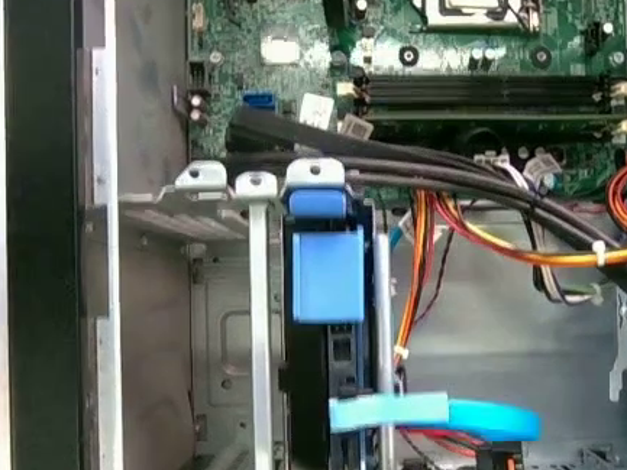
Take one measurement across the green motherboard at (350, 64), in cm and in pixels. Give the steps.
Physical size ≈ 24.1 cm
Edges: (190, 64), (626, 64)
Apparent size = 626 - 190 = 436 px
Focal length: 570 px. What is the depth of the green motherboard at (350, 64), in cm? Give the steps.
Depth = focal length · physical size / apparent size = 570 · 24.1 / 436 = 31.5 cm
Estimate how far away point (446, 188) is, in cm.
25.2
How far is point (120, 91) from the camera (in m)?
0.218
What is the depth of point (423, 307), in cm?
33.1
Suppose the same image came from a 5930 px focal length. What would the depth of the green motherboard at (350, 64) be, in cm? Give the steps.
Depth = focal length · physical size / apparent size = 5930 · 24.1 / 436 = 327.8 cm
